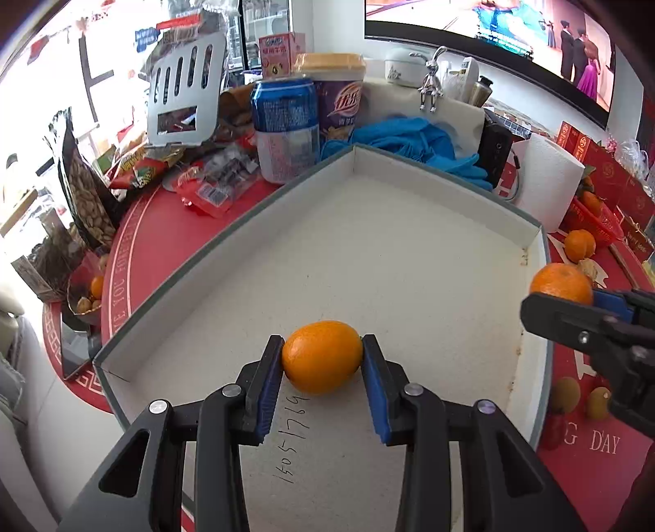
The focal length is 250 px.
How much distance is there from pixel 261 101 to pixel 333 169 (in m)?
0.093

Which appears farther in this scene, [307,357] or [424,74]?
[424,74]

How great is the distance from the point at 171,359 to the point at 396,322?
0.138 meters

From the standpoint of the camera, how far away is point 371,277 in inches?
6.46

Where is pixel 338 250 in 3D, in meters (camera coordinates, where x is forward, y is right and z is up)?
(0.180, 0.012, 0.021)

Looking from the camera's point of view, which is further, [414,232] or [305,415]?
[414,232]

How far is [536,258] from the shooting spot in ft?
0.512

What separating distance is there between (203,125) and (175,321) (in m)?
0.196

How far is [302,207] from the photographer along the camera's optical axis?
203 mm

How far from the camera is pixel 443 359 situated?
12.7cm

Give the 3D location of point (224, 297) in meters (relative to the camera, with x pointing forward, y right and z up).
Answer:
(0.156, -0.063, -0.012)

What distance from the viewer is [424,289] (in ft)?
0.516

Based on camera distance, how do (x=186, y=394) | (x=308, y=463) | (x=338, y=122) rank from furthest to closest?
(x=338, y=122) > (x=186, y=394) > (x=308, y=463)

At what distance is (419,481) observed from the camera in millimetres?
41

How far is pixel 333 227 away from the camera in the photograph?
0.641ft

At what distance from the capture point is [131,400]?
4.05 inches

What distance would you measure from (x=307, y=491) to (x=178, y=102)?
14.16 inches

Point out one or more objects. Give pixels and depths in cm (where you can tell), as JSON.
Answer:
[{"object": "white tray", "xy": [409, 262], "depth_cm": 17.2}, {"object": "mandarin", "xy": [561, 283]}]
